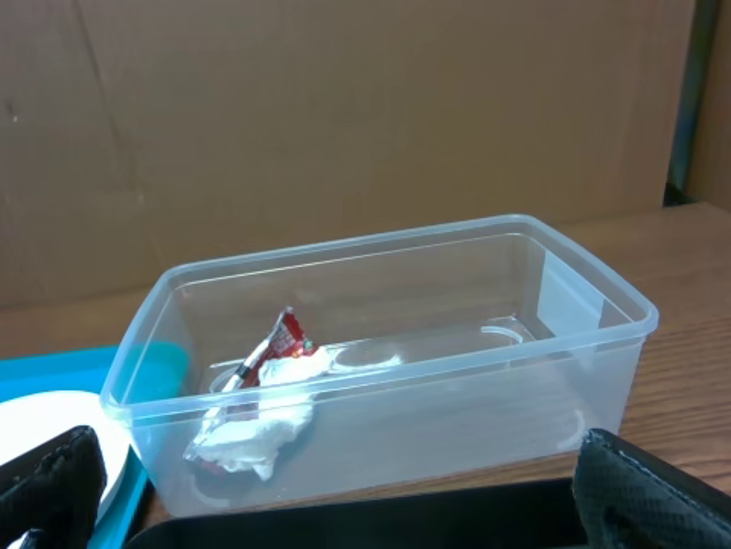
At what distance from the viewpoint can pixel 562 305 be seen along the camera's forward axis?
377 millimetres

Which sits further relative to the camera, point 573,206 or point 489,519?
point 573,206

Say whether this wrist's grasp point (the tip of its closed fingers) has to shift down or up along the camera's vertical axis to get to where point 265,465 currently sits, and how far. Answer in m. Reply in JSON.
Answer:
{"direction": "down", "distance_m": 0.076}

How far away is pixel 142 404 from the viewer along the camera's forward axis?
250mm

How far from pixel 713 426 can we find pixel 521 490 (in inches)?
6.63

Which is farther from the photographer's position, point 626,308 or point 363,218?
point 363,218

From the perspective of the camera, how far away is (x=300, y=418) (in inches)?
10.50

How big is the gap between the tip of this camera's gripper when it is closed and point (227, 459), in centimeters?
20.8

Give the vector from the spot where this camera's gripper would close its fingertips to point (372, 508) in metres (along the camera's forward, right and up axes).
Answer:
(0.150, 0.009, -0.081)

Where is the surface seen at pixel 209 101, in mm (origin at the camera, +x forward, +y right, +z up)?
(530, -172, 189)

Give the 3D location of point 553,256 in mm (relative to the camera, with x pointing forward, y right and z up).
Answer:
(384, 142, 13)

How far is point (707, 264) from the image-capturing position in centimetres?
52.0

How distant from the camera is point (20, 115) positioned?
50.4 cm

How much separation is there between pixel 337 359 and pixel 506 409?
180 mm

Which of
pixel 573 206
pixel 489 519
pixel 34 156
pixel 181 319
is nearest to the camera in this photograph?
pixel 489 519

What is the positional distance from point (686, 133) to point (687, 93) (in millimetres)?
50

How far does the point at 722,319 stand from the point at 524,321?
0.162 meters

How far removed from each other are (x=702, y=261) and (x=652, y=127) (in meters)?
0.195

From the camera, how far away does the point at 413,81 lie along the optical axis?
0.555m

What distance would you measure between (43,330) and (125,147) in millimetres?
229

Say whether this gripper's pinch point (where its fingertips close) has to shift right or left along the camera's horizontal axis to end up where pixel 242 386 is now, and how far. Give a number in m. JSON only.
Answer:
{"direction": "left", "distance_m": 0.082}

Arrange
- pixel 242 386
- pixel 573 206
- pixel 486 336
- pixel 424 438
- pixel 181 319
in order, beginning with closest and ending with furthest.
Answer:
1. pixel 424 438
2. pixel 242 386
3. pixel 181 319
4. pixel 486 336
5. pixel 573 206

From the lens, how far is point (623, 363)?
28.5 centimetres

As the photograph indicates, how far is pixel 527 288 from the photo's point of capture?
1.416 feet

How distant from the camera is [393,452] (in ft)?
0.960

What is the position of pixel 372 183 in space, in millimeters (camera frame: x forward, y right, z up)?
(599, 7, 109)

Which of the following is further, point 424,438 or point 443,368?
point 424,438
